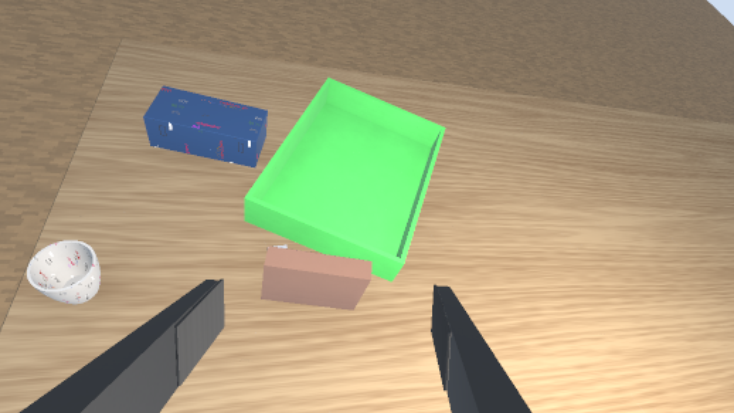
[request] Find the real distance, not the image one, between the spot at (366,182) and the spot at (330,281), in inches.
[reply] 9.2 inches.
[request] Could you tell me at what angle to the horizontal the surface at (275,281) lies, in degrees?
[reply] 90 deg.
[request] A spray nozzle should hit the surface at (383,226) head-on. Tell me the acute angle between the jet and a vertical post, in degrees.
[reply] 0 deg.
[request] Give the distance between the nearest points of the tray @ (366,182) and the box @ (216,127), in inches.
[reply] 1.2 inches.
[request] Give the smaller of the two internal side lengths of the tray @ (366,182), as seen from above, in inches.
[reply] 8.6 inches.
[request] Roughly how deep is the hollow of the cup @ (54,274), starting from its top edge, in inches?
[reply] 2.4 inches.
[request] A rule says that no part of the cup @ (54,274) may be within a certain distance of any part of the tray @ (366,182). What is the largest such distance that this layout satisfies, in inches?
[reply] 6.7 inches.
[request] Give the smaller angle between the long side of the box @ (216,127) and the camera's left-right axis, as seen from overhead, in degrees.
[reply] 5 deg.
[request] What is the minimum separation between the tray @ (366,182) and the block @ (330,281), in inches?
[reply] 1.5 inches.
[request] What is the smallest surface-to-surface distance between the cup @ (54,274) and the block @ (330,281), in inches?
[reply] 6.9 inches.
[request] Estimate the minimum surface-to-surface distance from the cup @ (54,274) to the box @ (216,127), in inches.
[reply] 7.8 inches.
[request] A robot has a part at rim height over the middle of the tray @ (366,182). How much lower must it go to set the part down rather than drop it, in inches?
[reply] 2.1 inches.
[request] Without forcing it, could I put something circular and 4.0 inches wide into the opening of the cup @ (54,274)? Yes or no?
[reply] No.
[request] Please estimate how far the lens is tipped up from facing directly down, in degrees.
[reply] 36 deg.
